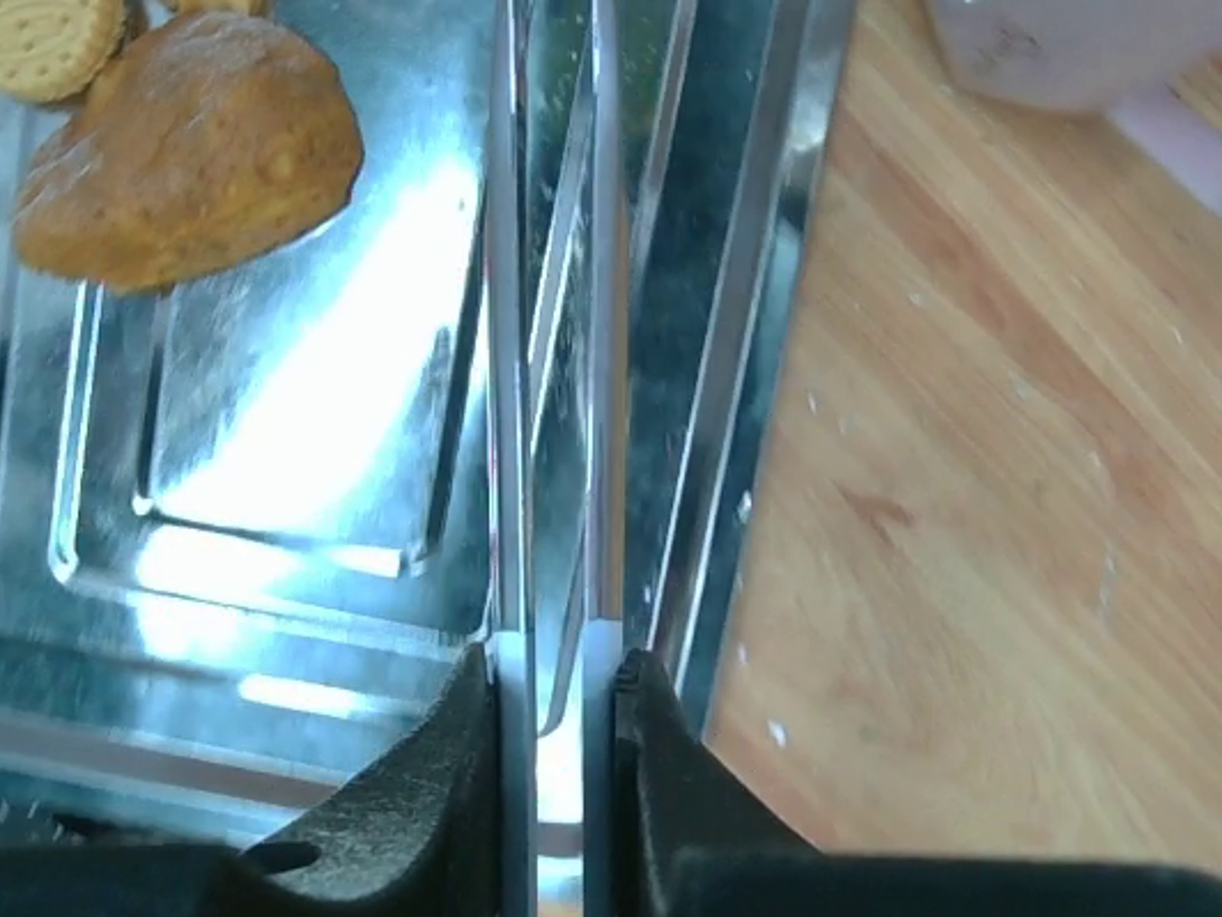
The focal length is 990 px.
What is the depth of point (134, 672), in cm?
29.0
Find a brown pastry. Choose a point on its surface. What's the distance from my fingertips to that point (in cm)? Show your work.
Where the fingertips would meet: at (573, 676), depth ≈ 14.9 cm
Brown pastry: at (205, 155), depth ≈ 24.6 cm
Ahead = object depth - fingertip depth = 24.6 - 14.9 = 9.7 cm
Right of the fingertips ≈ -9.6 cm
Down from the fingertips ≈ -11.8 cm
Distance = sqrt(ahead^2 + right^2 + down^2) = sqrt(9.7^2 + (-9.6)^2 + (-11.8)^2) = 18.0 cm
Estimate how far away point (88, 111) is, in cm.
26.0
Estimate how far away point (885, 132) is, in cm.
26.9
